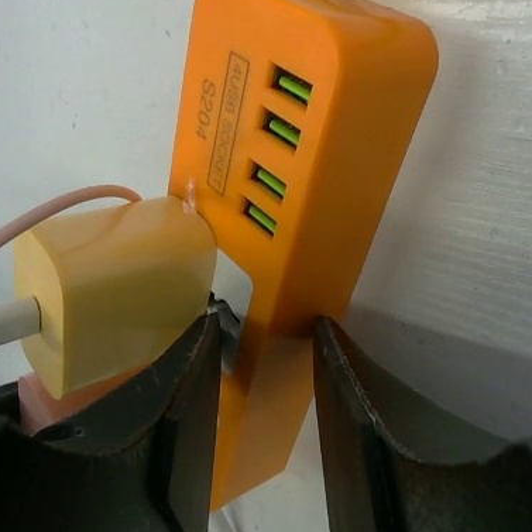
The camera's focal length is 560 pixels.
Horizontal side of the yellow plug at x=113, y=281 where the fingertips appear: right
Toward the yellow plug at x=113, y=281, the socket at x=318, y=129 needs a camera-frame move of 45 millimeters left, 30 millimeters down and 16 millimeters forward.
